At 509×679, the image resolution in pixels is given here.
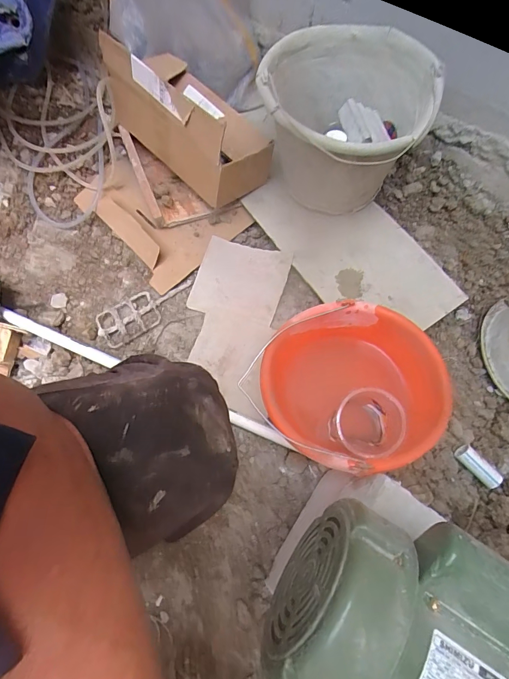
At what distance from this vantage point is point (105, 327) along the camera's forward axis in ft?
2.434

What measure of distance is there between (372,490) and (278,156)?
0.590m

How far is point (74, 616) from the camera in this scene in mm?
172

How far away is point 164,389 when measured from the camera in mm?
275

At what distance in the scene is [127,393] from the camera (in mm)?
267

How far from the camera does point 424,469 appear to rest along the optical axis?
2.154ft

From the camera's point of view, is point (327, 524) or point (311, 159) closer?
point (327, 524)

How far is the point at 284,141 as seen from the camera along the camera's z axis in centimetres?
64.2

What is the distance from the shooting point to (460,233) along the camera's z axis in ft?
2.560

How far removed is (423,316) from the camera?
26.31 inches

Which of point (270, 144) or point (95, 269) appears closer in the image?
point (270, 144)

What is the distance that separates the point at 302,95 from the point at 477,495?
798 mm

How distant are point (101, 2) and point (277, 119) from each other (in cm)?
82.7

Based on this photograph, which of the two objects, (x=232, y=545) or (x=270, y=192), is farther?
(x=270, y=192)

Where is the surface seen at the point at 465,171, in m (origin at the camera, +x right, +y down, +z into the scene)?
(0.440, -0.349, 0.784)

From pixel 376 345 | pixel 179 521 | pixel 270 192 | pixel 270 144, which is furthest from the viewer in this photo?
pixel 270 192

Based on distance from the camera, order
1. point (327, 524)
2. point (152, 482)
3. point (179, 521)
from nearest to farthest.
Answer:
point (152, 482) < point (179, 521) < point (327, 524)

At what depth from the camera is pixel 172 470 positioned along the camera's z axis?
25.1 cm

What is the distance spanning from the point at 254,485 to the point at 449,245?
24.21 inches

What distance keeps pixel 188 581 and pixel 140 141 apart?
881 mm

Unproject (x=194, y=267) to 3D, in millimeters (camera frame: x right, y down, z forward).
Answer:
(-120, -143, 750)

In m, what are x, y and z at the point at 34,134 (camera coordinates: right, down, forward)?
(-0.494, -0.460, 0.846)

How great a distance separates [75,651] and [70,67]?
1134 millimetres
